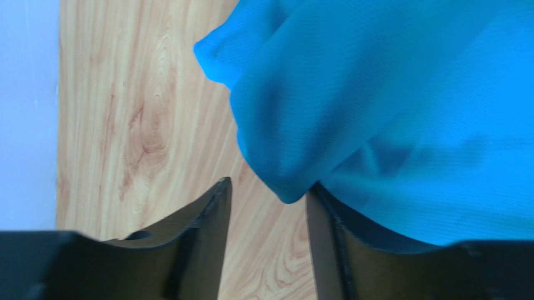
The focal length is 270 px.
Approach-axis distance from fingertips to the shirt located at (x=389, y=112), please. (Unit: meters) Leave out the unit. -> 0.021
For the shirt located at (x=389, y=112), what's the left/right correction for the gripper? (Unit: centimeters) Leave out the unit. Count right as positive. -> +6.0
